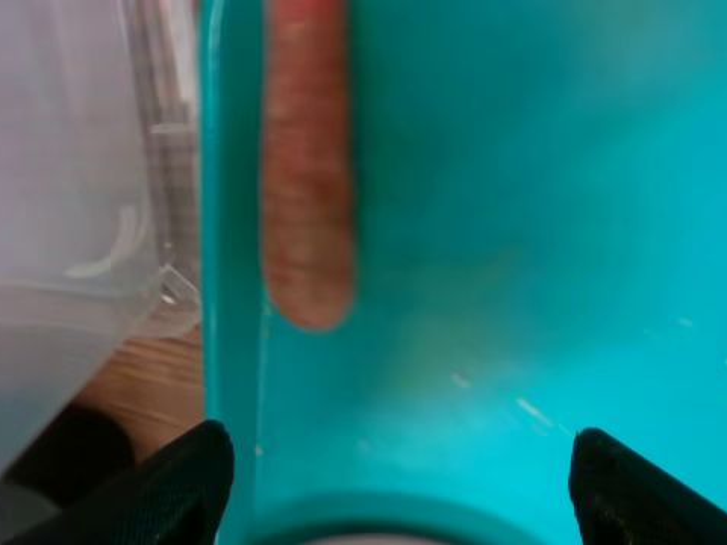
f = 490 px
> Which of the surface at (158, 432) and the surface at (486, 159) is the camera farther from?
surface at (158, 432)
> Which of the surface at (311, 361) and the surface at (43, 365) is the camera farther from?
surface at (43, 365)
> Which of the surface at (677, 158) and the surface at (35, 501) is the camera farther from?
surface at (35, 501)
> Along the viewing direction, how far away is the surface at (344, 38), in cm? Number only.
13.5
